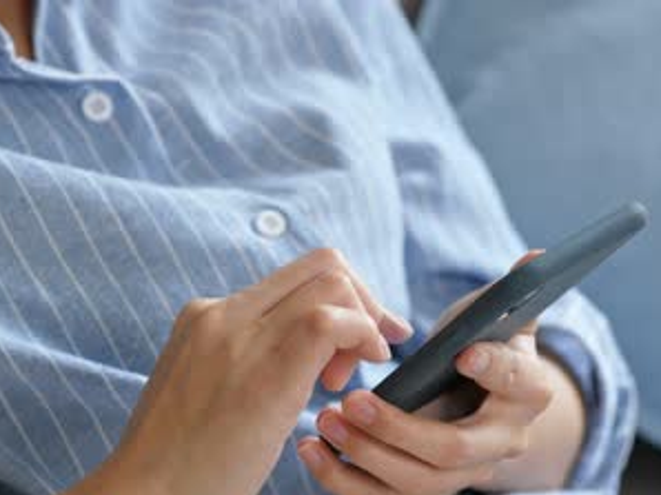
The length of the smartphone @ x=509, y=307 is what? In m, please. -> 0.140m
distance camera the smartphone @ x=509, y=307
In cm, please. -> 93.0cm
